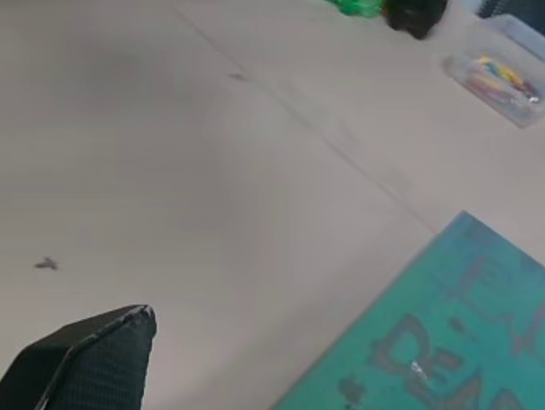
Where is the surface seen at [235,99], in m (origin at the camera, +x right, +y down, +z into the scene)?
(-0.023, -0.067, 0.417)

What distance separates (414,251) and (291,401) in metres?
0.16

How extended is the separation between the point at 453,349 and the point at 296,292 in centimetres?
8.1

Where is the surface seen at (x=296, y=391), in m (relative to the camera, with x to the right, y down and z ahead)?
(0.009, 0.069, 0.233)

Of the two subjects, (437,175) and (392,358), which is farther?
(437,175)

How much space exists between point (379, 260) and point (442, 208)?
8.1cm

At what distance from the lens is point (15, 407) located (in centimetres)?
6.8

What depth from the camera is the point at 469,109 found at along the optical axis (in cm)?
52.3

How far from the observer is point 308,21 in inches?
21.14

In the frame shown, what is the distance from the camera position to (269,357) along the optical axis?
27.8 cm

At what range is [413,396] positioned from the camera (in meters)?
0.25

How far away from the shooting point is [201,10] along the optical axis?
1.603 feet

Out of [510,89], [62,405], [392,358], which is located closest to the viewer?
[62,405]

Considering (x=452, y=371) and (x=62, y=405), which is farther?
(x=452, y=371)

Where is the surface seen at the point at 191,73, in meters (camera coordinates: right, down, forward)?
(-0.052, -0.084, 0.423)

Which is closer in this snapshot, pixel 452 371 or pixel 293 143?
pixel 452 371

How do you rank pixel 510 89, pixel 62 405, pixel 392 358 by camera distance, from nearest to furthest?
pixel 62 405 → pixel 392 358 → pixel 510 89

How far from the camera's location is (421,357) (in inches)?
10.37

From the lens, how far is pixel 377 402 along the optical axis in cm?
23.9

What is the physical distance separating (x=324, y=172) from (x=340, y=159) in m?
0.02

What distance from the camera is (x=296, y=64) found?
1.571 ft

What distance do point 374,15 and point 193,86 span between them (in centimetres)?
24.2

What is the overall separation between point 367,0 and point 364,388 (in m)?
0.41
